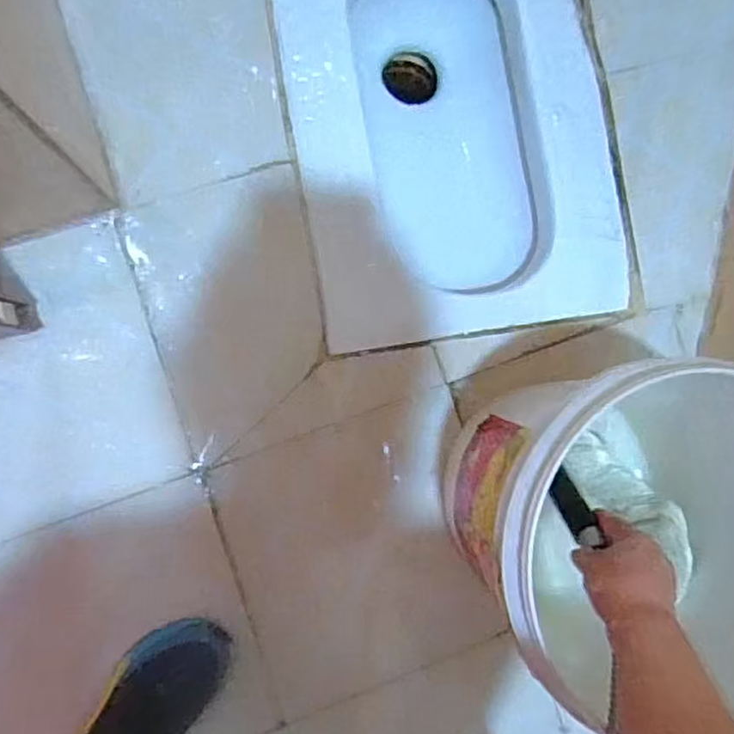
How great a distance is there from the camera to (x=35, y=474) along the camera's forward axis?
28.46 inches

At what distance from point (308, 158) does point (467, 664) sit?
0.612m

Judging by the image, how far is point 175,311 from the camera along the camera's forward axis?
73.9cm

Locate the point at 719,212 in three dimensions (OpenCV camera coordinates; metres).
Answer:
(0.434, -0.190, 0.810)

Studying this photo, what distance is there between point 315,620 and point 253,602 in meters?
0.074

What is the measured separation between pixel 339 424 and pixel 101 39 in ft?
1.612

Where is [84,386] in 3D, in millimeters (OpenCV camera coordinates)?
(-305, 20, 727)

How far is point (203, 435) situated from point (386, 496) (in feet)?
0.717

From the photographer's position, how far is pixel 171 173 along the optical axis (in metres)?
0.730

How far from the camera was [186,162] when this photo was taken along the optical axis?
2.411 feet

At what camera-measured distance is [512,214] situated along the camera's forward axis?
887 mm

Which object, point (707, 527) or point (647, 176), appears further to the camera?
point (647, 176)

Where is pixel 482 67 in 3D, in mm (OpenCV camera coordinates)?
(155, -402, 882)

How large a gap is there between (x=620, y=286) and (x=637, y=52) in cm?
28.8

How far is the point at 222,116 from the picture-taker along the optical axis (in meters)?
0.745

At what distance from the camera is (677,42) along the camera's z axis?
2.648 ft

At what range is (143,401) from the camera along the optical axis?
739 millimetres

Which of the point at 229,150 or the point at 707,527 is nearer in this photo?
the point at 707,527

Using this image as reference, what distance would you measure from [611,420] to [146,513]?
1.777 ft

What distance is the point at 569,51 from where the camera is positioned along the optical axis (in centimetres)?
80.7
